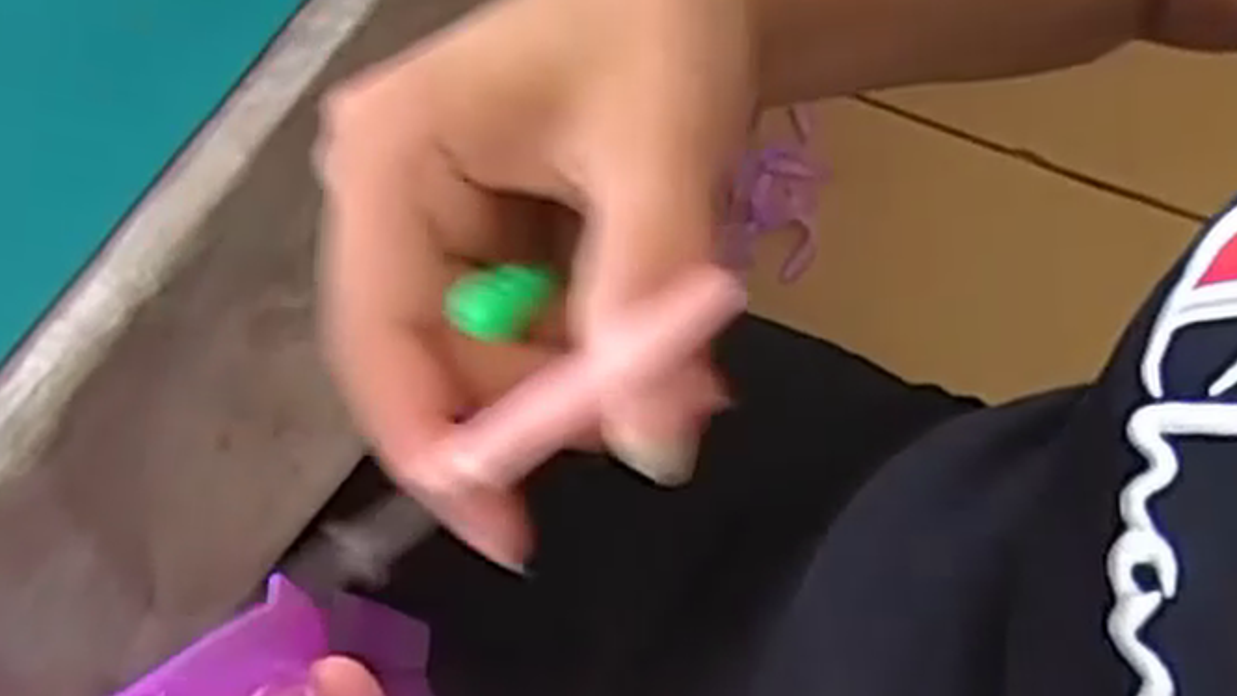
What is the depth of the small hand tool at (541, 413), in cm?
22.7
